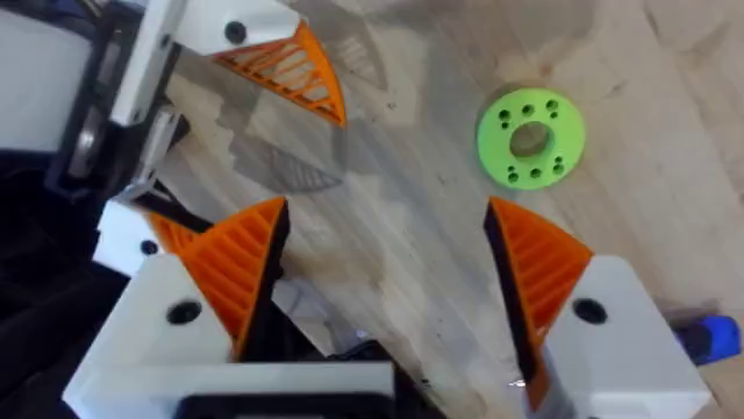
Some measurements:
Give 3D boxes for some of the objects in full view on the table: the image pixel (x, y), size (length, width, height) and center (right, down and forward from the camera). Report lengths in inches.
1. green round disc: [562, 148]; [3.5, 3.5, 0.8]; [5.5, -2.5, 14.9] in

